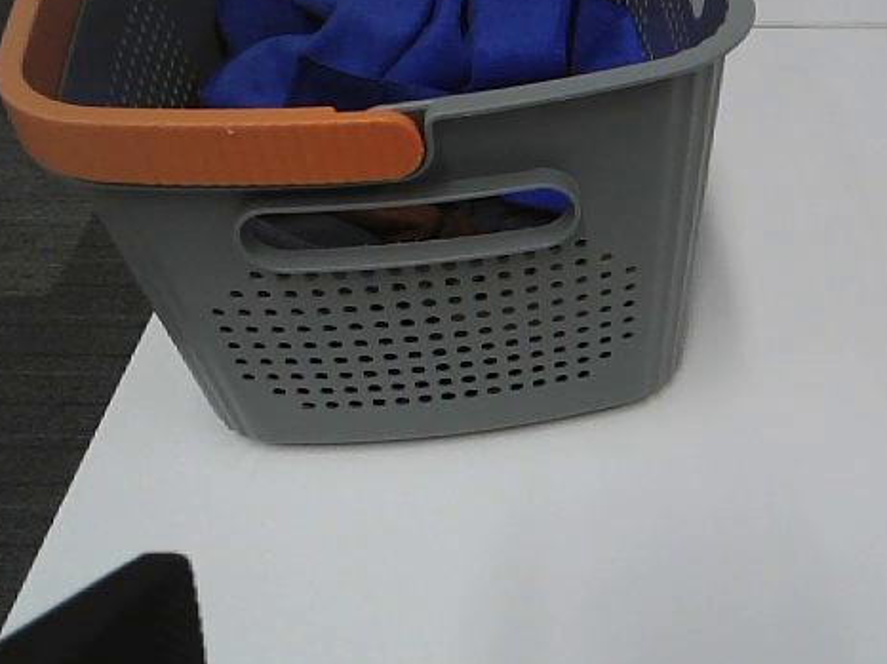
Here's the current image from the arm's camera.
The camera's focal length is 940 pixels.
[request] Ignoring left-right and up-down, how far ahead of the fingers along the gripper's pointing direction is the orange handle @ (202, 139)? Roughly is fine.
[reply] Close to 20cm.
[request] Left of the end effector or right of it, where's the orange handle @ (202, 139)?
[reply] Left, that's it.
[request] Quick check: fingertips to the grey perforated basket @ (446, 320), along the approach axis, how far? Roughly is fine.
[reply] 26cm more.
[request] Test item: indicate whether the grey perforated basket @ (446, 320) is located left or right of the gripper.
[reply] For the grey perforated basket @ (446, 320), it's left.
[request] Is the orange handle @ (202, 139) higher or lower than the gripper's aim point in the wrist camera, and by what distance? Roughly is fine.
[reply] Move 4cm up.
